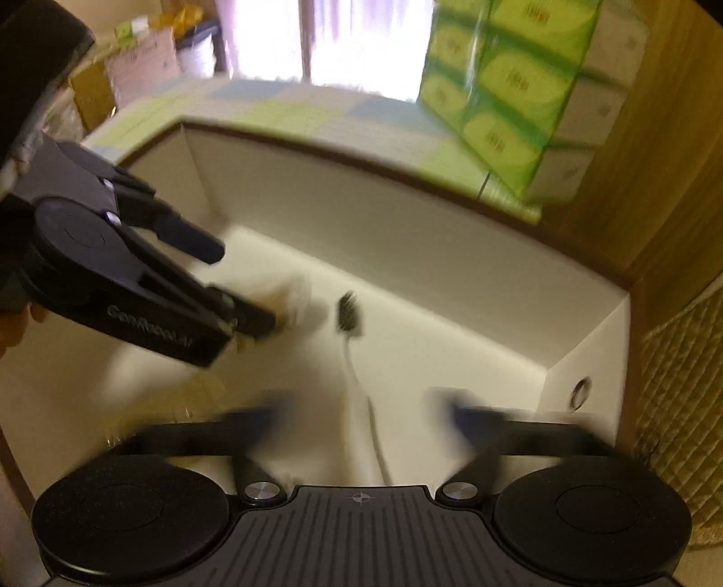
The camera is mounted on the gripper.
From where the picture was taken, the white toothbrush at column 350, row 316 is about 9.3 in away.
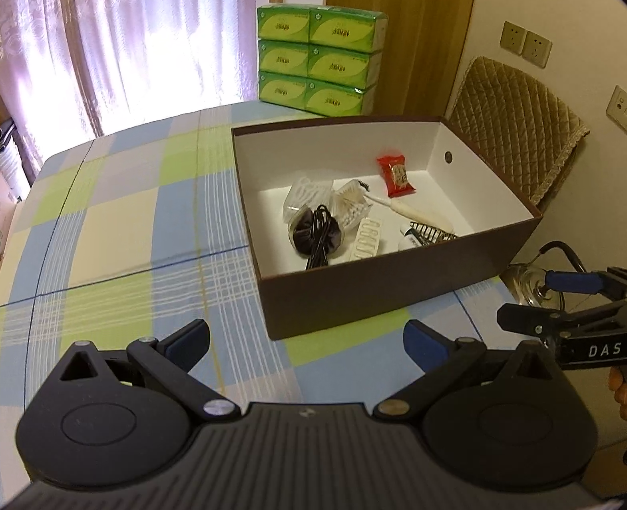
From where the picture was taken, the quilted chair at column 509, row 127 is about 23.8 in away.
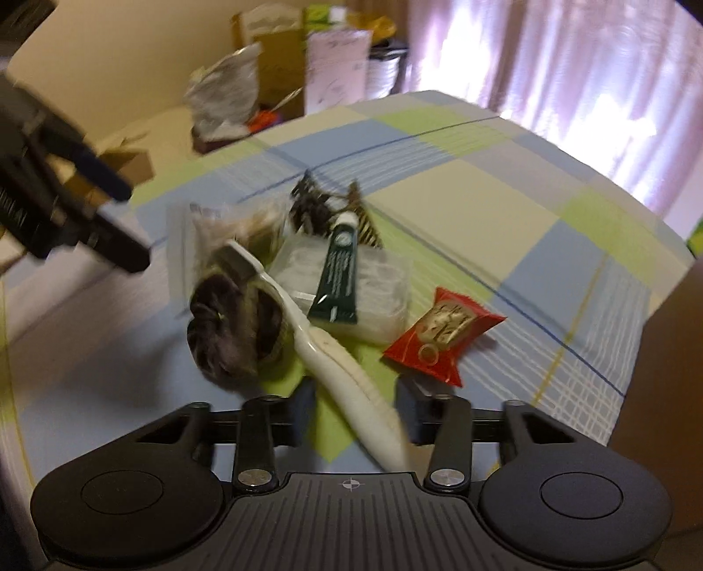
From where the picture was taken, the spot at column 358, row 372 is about 5.3 in away.
